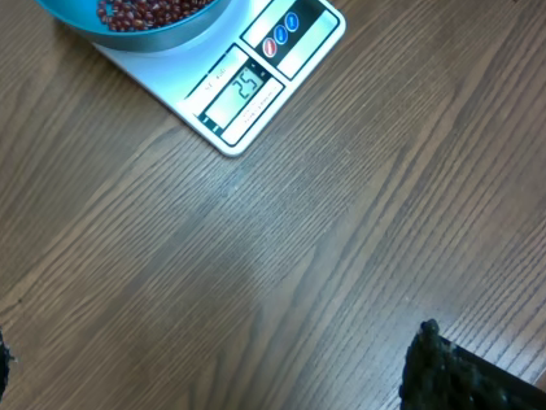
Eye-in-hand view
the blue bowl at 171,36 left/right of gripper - Left.
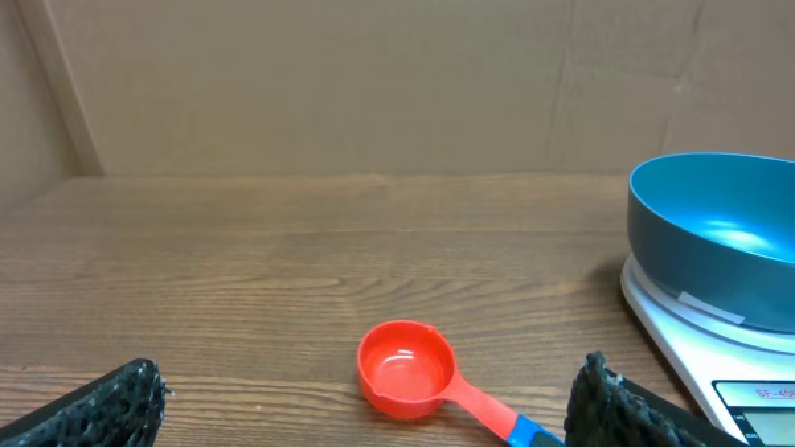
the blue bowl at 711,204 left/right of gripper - Right.
